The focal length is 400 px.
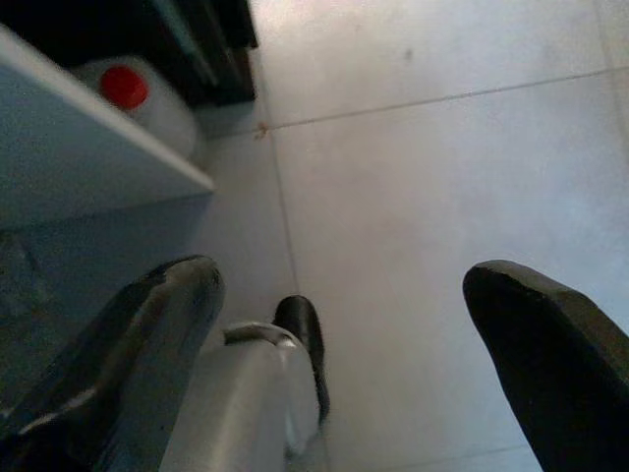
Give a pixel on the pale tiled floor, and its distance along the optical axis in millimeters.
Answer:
(442, 177), 636 millimeters

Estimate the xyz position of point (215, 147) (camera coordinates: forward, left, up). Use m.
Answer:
(0.636, 0.159, 0.137)

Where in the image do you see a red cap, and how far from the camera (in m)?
(127, 88), 0.403 m

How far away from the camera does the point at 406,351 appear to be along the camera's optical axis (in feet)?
2.045

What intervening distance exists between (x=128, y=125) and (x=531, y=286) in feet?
1.108

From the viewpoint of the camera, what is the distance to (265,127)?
638mm

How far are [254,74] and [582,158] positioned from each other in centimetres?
54.4

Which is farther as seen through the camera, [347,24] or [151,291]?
[347,24]

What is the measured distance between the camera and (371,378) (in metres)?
0.621

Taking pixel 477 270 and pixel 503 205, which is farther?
pixel 503 205

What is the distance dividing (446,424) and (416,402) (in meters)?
0.058

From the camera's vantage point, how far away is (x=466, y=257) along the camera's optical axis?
63.2cm

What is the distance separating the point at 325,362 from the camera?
624mm

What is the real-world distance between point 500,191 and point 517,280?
61.5 cm

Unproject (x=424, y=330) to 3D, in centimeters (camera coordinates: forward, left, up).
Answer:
(62.6, -17.0, -15.4)

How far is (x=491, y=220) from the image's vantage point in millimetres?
634

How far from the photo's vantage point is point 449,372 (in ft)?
2.039

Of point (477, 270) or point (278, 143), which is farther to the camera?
point (278, 143)

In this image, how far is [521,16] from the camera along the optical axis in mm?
647
